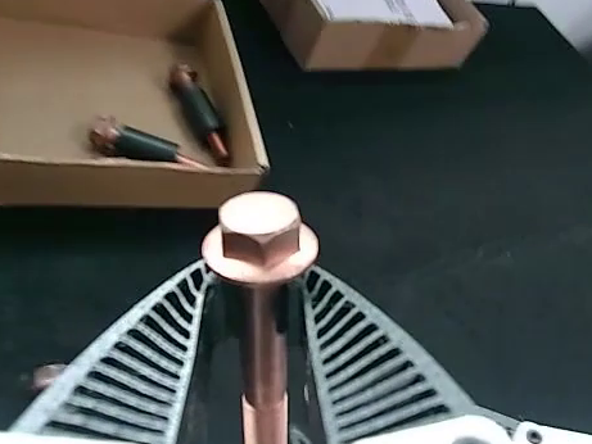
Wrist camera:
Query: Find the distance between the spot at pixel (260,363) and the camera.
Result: Approximately 12.9 centimeters.
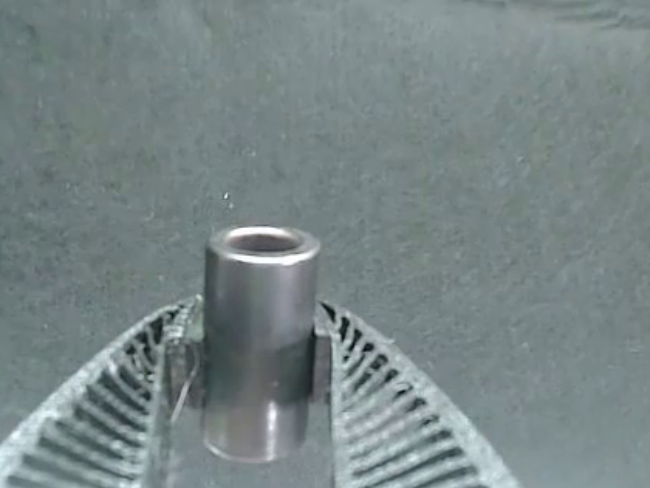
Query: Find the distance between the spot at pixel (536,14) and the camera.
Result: Approximately 33.7 centimeters.
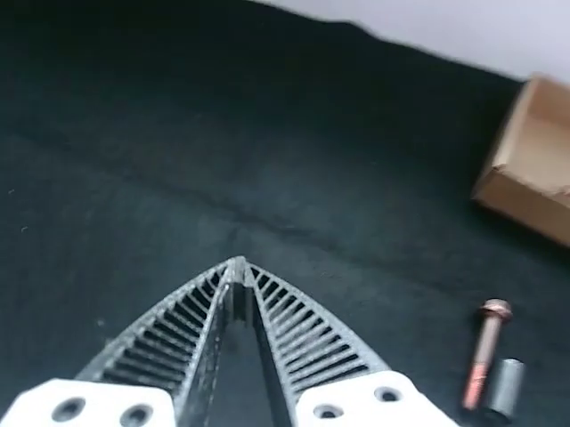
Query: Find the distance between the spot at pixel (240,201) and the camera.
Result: Approximately 29.8 centimeters.
